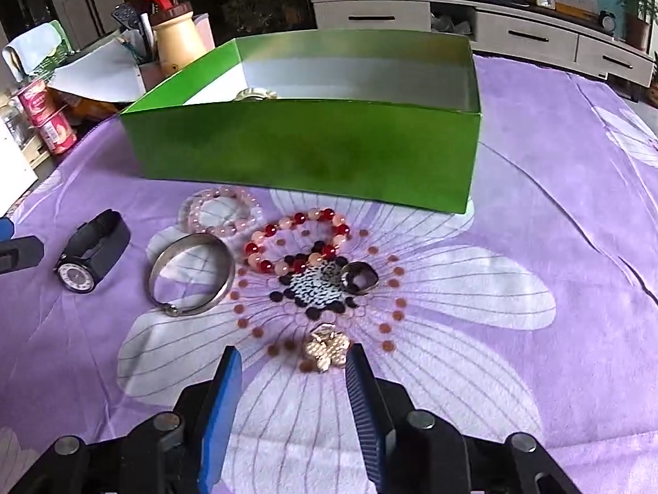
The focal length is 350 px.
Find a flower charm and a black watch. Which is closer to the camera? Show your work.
Flower charm: at (327, 347), depth ≈ 15.7 cm
Black watch: at (78, 269), depth ≈ 21.0 cm
Comparison: 15.7 < 21.0
Answer: flower charm
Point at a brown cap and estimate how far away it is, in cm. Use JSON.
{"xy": [182, 8], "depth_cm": 35.0}
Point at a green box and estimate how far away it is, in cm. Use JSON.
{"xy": [374, 113], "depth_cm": 17.9}
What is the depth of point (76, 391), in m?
0.173
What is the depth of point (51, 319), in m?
0.213
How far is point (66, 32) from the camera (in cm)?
201.4
